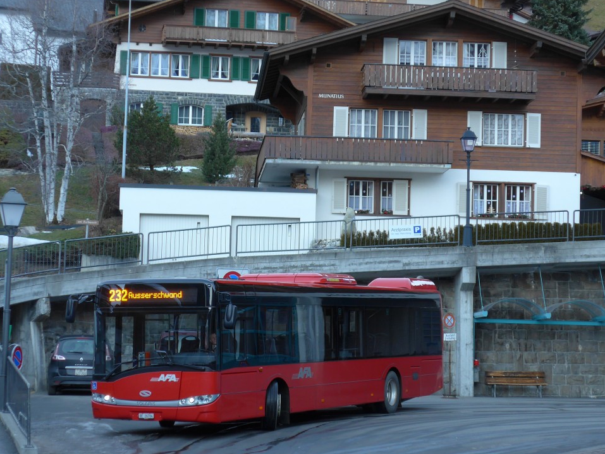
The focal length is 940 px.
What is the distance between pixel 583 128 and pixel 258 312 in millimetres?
36134

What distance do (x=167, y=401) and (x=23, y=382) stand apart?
2409 millimetres

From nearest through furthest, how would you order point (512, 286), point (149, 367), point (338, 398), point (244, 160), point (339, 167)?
point (149, 367) < point (338, 398) < point (512, 286) < point (339, 167) < point (244, 160)

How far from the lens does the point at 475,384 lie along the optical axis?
2993 centimetres

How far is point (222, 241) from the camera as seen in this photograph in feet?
103

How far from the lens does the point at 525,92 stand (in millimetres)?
38001

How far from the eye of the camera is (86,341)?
24.6 meters

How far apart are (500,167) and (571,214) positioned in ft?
11.5

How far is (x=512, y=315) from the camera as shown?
30.7m

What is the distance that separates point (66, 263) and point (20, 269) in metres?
1.53

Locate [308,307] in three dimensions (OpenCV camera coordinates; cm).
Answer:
(11, 155, 1809)

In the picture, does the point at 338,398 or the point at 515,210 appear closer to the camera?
the point at 338,398

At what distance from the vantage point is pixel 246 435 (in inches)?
630

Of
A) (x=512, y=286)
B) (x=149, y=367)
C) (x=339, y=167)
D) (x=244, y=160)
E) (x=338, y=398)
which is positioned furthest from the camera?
(x=244, y=160)

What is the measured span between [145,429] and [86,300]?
2673 mm

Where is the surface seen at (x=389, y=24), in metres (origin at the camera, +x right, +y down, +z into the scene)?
(3.52, -8.24, 38.22)

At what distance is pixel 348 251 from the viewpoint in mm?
29492

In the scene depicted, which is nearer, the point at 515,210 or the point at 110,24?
the point at 515,210

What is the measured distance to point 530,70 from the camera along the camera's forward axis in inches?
1511

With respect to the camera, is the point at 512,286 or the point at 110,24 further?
the point at 110,24

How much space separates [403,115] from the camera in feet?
128

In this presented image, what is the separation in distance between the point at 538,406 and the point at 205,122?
4311 centimetres

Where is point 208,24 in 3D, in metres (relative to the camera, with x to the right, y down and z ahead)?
(-6.26, -13.46, 62.17)
